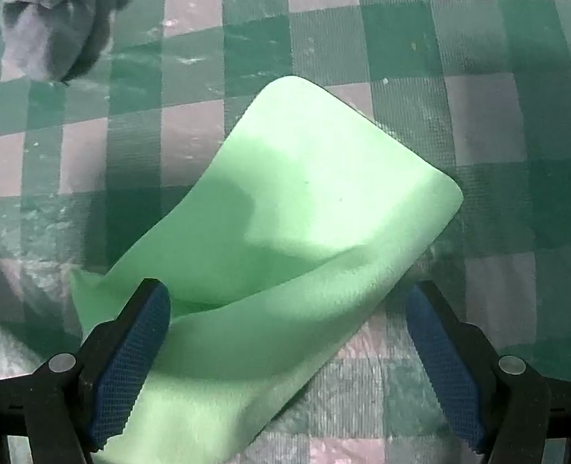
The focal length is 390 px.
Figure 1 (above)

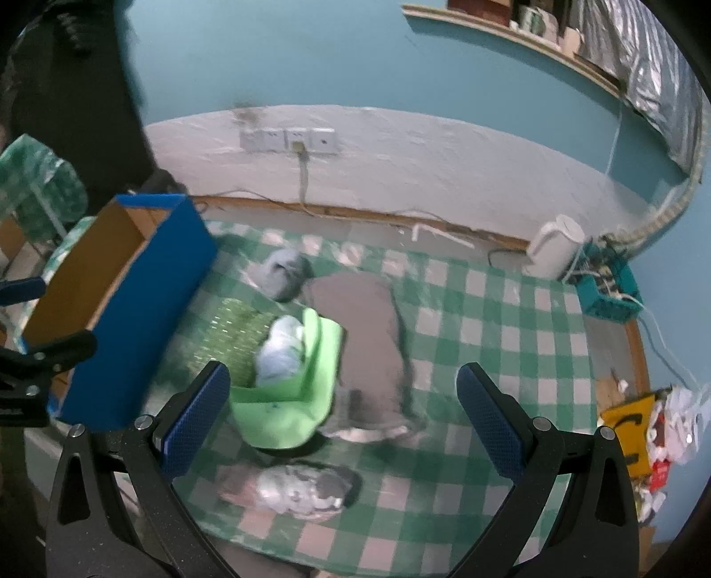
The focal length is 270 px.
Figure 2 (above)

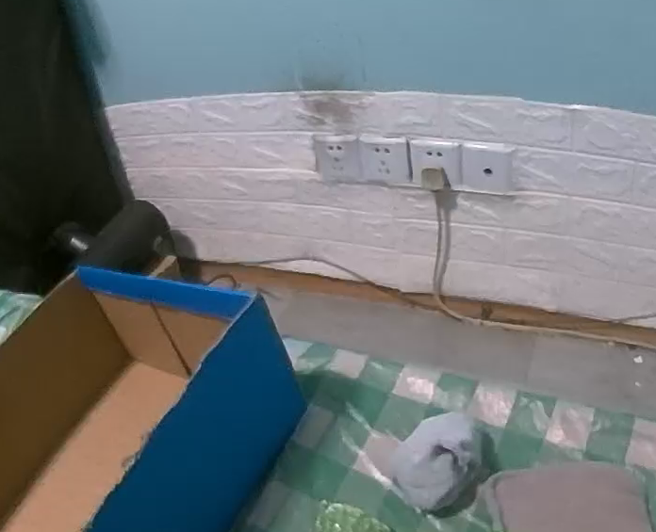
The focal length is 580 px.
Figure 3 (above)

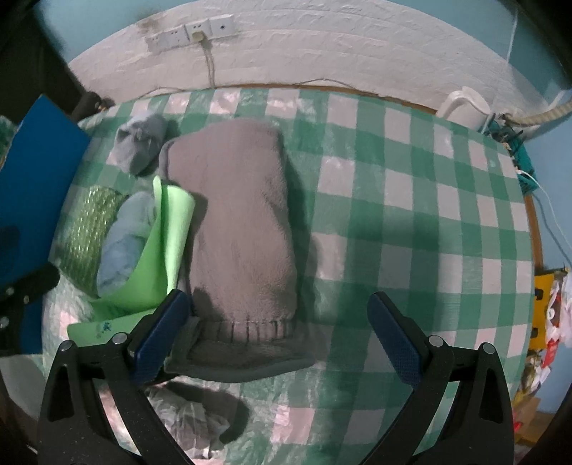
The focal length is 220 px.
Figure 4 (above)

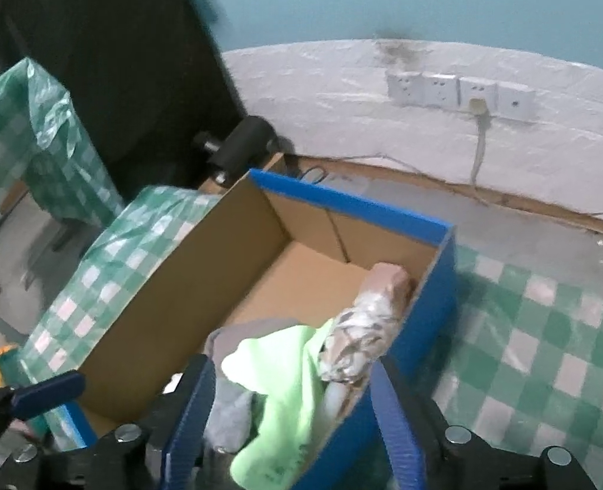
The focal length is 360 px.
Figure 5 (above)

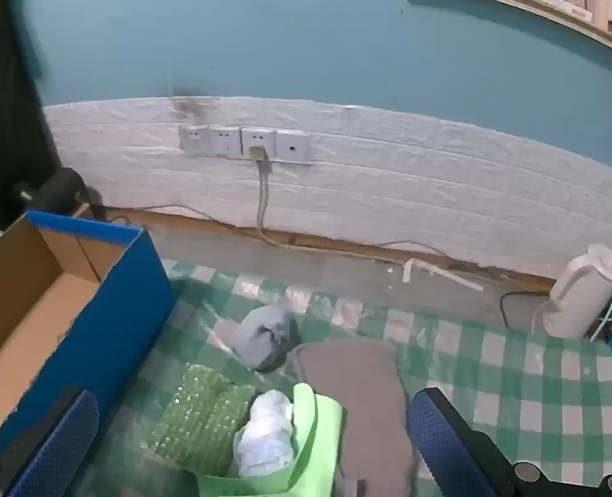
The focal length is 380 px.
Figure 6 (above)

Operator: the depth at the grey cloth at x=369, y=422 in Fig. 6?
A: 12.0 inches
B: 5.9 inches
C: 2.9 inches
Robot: A
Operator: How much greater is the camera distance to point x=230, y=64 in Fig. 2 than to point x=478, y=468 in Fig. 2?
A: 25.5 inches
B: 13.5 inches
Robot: B
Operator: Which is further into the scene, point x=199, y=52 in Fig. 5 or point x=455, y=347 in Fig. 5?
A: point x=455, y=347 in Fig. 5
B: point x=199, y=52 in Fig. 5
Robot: B
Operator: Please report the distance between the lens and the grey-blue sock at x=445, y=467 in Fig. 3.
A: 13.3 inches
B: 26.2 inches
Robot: A
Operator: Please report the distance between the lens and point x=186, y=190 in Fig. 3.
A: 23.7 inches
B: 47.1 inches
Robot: B
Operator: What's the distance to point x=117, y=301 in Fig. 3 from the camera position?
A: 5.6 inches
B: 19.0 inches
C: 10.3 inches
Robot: B
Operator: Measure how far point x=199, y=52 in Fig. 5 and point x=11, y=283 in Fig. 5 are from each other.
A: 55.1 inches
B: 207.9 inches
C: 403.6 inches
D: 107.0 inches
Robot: A
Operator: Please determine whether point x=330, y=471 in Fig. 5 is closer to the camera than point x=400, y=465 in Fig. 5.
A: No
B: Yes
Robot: A
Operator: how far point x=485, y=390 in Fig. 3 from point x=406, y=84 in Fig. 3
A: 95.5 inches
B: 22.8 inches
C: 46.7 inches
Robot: B
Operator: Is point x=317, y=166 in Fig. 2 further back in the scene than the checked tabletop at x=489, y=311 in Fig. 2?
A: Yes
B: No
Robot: A
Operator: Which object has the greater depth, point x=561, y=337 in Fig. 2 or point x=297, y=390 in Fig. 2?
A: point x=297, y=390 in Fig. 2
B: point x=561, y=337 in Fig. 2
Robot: B
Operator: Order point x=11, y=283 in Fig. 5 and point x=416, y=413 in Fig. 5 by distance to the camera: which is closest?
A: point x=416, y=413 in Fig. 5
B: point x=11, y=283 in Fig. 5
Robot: A
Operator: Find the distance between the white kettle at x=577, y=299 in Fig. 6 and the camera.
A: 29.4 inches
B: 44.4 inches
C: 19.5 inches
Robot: A
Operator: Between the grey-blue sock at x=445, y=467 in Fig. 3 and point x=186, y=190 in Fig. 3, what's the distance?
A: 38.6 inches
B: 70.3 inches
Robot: A
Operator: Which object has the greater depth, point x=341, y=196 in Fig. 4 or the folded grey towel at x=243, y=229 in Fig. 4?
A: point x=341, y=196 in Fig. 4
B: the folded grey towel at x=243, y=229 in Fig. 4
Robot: A
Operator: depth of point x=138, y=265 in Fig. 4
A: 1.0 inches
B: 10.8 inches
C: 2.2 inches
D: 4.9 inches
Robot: D
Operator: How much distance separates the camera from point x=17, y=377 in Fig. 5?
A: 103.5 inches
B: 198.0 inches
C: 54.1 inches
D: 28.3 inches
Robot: D
